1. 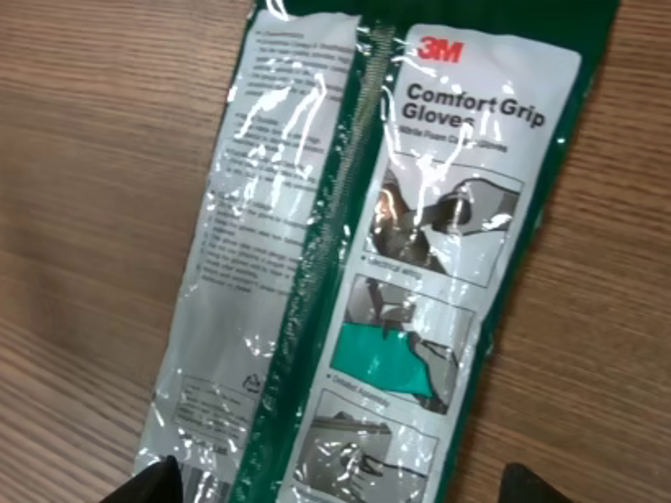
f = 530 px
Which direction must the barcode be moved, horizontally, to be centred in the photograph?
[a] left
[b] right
b

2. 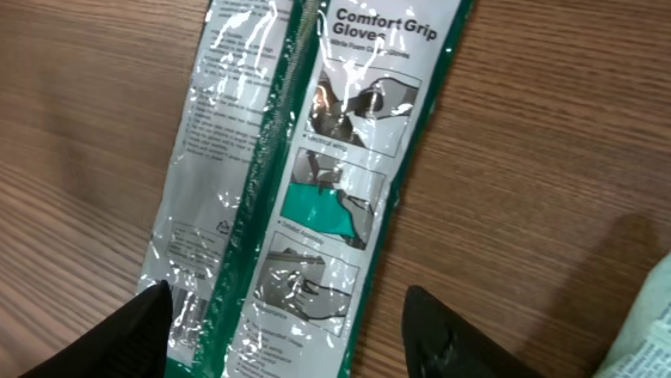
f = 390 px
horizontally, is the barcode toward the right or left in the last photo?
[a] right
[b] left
b

